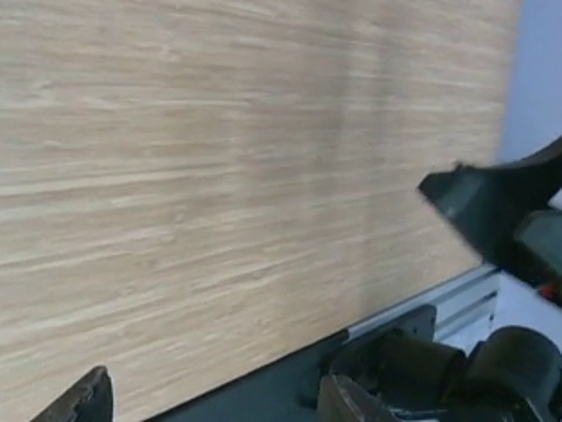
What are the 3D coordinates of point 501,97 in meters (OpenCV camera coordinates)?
(0.223, -0.113, 0.751)

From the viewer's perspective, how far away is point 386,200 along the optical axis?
56.7 cm

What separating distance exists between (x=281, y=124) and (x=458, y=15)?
272 mm

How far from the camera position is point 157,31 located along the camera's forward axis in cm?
33.5

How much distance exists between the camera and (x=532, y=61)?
31.39 inches

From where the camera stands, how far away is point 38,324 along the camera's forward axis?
29.8 centimetres

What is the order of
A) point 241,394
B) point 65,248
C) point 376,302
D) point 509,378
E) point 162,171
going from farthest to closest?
1. point 376,302
2. point 509,378
3. point 241,394
4. point 162,171
5. point 65,248

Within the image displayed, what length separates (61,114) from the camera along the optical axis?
0.29m

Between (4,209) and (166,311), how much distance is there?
4.57 inches

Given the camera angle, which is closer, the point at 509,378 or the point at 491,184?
the point at 491,184

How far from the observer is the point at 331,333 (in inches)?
20.79

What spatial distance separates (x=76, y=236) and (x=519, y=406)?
1.129 ft

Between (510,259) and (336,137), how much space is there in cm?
14.0

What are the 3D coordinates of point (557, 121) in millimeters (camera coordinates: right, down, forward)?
(296, -94, 792)

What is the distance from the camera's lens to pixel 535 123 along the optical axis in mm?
803

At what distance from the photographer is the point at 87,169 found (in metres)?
0.31

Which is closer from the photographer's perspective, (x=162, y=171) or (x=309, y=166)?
(x=162, y=171)

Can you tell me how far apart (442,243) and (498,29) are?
21.1 centimetres

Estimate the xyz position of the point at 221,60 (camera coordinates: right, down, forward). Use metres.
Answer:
(-0.031, -0.077, 0.377)

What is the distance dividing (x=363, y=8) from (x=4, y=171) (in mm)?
293

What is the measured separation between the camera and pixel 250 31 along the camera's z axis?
1.292 ft

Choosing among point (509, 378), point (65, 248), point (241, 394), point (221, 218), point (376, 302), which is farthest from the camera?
point (376, 302)
